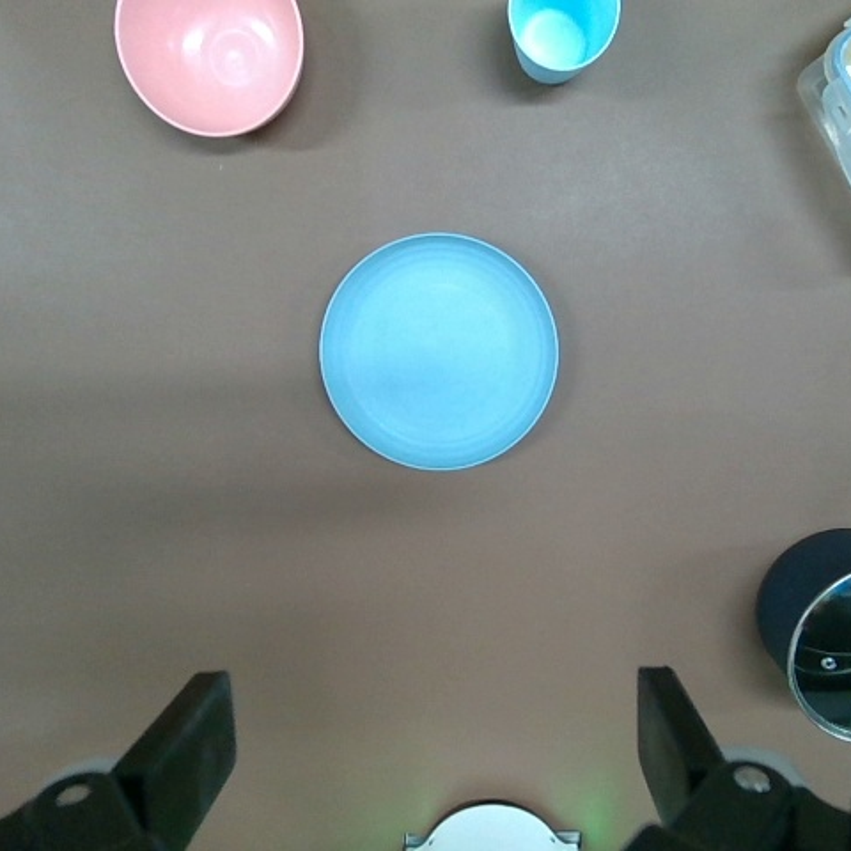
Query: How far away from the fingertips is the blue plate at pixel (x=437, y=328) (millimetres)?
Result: around 448 mm
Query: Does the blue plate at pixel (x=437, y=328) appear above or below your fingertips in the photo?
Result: above
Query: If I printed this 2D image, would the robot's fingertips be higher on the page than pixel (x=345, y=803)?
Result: yes
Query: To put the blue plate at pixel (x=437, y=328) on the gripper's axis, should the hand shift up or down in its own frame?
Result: up
